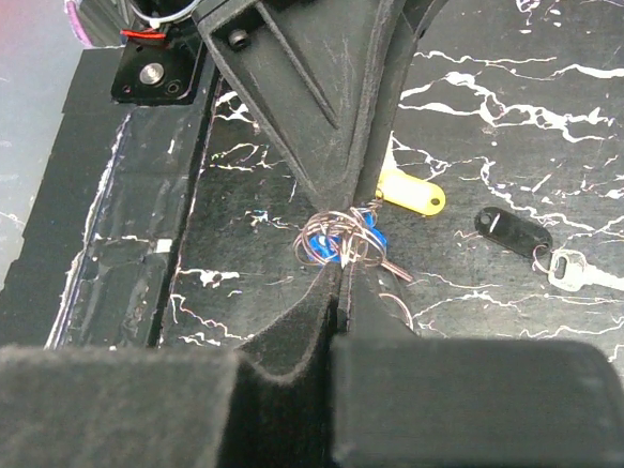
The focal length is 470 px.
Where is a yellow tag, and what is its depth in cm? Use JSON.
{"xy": [402, 190], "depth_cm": 30.6}
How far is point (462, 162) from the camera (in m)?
0.313
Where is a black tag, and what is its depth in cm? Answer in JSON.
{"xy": [510, 230], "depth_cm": 28.9}
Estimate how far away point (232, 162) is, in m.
0.336
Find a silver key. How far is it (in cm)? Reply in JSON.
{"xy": [582, 275], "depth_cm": 27.5}
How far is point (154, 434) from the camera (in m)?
0.030
